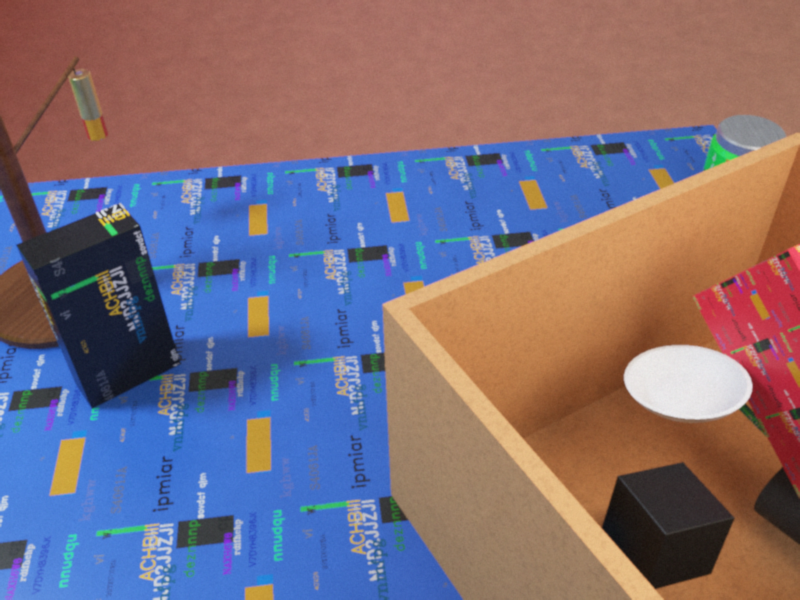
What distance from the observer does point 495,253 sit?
3.047 feet

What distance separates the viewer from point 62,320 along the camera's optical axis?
2.294 ft

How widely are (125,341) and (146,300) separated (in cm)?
4.5

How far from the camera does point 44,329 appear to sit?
83.3cm

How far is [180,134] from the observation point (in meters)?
2.381

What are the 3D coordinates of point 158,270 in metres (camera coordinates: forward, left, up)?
(0.918, 0.267, 0.033)

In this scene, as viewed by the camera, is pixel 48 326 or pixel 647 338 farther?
pixel 48 326

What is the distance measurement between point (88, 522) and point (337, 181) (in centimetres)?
51.6

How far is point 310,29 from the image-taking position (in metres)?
2.865

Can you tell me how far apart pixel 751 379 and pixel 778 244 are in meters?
0.187

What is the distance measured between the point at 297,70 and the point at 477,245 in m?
1.883

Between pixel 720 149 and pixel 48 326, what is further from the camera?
pixel 720 149

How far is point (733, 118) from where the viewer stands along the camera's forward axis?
3.071 ft

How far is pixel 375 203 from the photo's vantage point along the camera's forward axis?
39.44 inches

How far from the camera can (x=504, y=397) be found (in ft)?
2.223

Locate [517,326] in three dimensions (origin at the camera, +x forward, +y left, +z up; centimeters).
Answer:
(62.6, -8.9, -2.0)

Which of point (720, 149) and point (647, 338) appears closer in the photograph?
point (647, 338)
